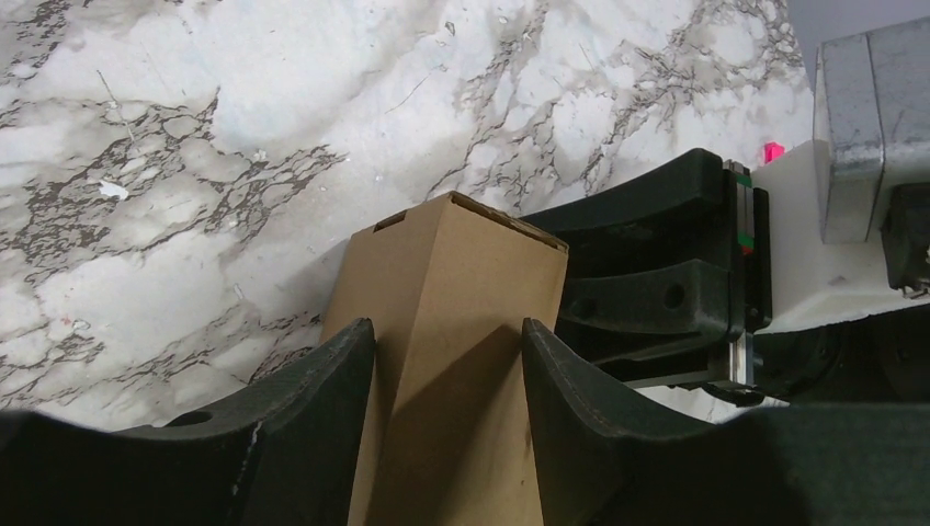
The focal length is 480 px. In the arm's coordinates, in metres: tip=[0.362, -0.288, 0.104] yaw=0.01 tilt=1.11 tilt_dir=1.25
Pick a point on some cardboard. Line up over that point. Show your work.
Cardboard: pixel (453, 271)
Spot straight below the gripper: (350, 331)
Gap right in the image ≈ -0.003 m
Gap up in the image ≈ 0.017 m
Image right, in the arm's axes = (cos(yaw), sin(yaw)) = (cos(0.01), sin(0.01)) = (1.000, 0.010)
Image up, in the arm's axes = (-sin(yaw), cos(yaw)) = (-0.010, 1.000)
Move = gap right · image right + gap up · image up = -0.003 · (1.000, 0.010) + 0.017 · (-0.010, 1.000) = (-0.003, 0.017) m
New position = tip + move = (0.362, -0.288) + (-0.003, 0.017) = (0.359, -0.271) m
Distance to move = √((-0.003)² + 0.017²) = 0.017 m
Lined up before moving (within 0.02 m)? 0.017 < 0.02, so yes
